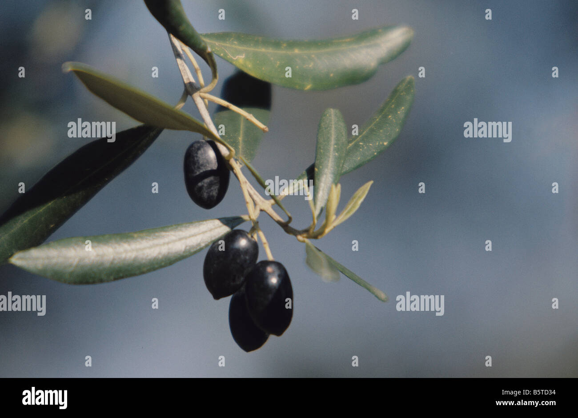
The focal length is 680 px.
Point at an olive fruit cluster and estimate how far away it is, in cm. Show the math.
Pixel: (249, 290)
Edge pixels: (225, 235), (271, 333)
Apparent span = sqrt((271 - 225)^2 + (333 - 235)^2) = 108 px
Physical span: about 2.7 cm
Depth = focal length * physical span / apparent span = 680 * 2.7 / 108 = 17.0 cm
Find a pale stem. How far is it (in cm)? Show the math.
Pixel: (227, 155)
Edge pixels: (169, 34), (299, 240)
Apparent span = sqrt((299 - 169)^2 + (240 - 34)^2) = 244 px
Physical span: about 6.4 cm
Depth = focal length * physical span / apparent span = 680 * 6.4 / 244 = 17.8 cm
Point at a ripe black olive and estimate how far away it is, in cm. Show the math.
Pixel: (269, 296)
Edge pixels: (264, 260), (275, 335)
Apparent span = sqrt((275 - 264)^2 + (335 - 260)^2) = 76 px
Physical span: about 1.9 cm
Depth = focal length * physical span / apparent span = 680 * 1.9 / 76 = 17.0 cm
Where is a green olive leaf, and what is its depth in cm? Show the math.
Pixel: (121, 251)
Edge pixels: (12, 263), (246, 219)
Apparent span = sqrt((246 - 12)^2 + (263 - 219)^2) = 238 px
Physical span: about 5.7 cm
Depth = focal length * physical span / apparent span = 680 * 5.7 / 238 = 16.3 cm
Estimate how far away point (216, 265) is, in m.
0.172
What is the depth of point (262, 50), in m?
0.197
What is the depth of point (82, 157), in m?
0.191
